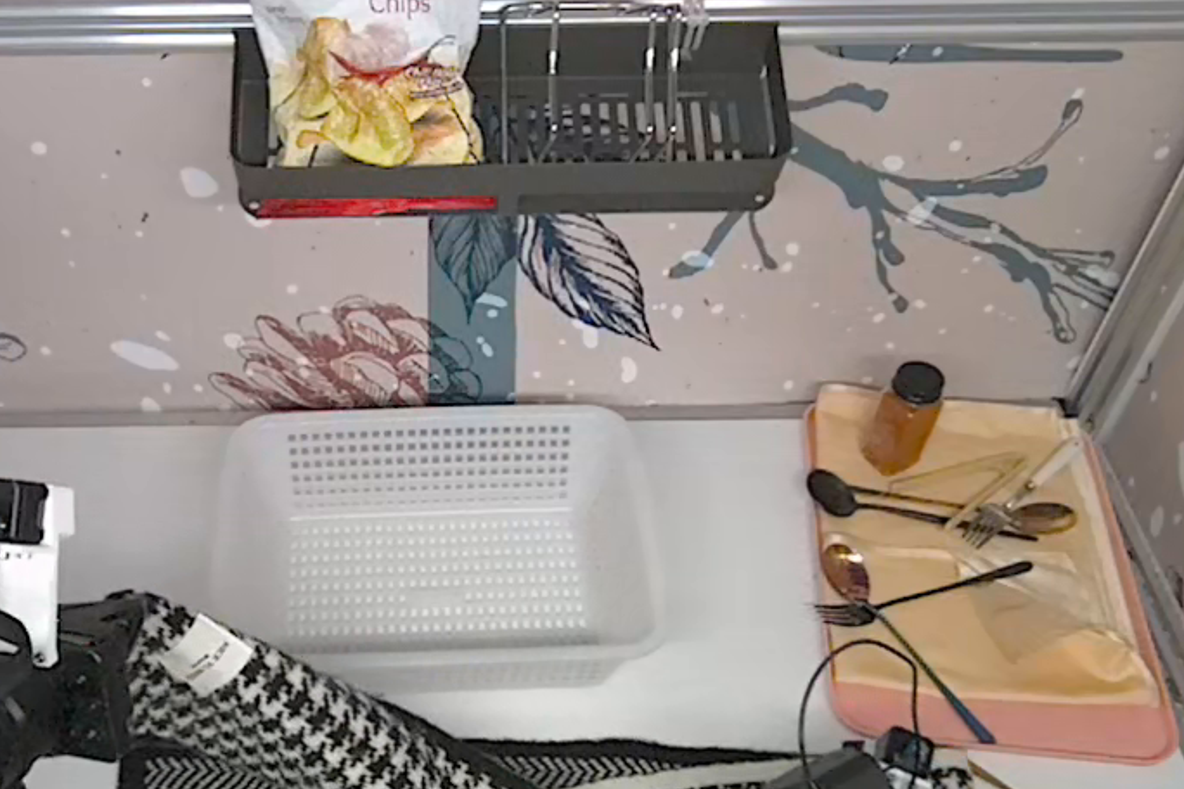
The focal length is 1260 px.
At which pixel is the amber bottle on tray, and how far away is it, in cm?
(899, 428), 114.6 cm
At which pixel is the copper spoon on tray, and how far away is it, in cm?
(842, 566), 108.1 cm
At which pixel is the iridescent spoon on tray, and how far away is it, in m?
(1032, 513), 1.131 m
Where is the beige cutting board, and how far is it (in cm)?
(996, 559), 111.1 cm
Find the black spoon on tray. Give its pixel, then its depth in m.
(828, 492), 1.150 m
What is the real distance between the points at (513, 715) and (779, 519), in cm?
34.4
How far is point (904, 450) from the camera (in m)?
1.164
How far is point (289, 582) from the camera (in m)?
1.109
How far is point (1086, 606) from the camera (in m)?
1.079
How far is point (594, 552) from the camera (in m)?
1.124
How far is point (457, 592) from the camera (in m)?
1.095
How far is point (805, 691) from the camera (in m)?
0.729
